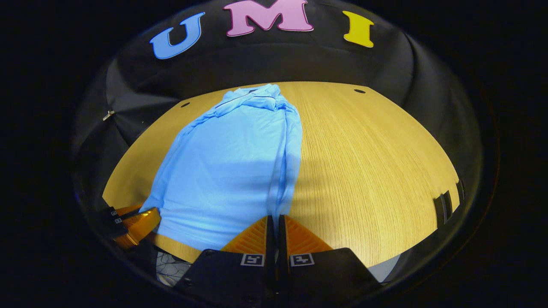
<question>Let me know the depth of pixel column 308, row 118. Use cm. Return JSON.</question>
<answer>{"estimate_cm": 29.9}</answer>
<question>What distance separates the shirt at pixel column 227, row 170 from pixel column 186, row 97 (cm)? Return JSON.</question>
<answer>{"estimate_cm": 75.1}</answer>
